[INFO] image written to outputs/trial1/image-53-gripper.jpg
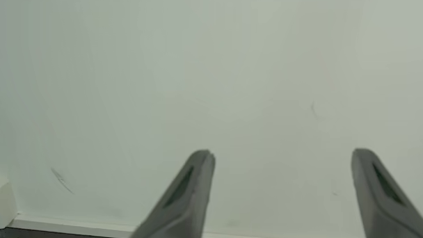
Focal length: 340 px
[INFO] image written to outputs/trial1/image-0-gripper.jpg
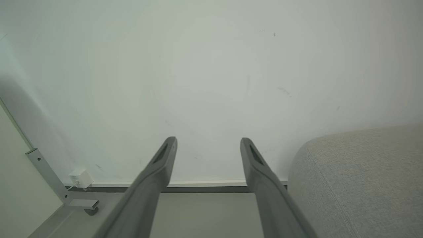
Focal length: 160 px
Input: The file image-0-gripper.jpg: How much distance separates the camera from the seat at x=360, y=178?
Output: 267mm
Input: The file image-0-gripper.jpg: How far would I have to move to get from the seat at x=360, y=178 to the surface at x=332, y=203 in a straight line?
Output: 65mm
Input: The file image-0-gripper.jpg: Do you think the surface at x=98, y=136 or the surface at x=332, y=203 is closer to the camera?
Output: the surface at x=332, y=203
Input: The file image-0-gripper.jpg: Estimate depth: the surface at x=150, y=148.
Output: 706mm
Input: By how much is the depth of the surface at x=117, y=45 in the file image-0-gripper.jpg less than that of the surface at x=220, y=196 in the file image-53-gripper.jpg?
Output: 149mm
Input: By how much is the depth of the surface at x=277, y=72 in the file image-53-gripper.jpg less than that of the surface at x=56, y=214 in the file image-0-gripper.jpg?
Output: 172mm
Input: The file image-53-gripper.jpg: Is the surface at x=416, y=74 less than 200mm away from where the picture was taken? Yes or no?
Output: no
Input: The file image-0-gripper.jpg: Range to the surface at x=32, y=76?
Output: 644mm
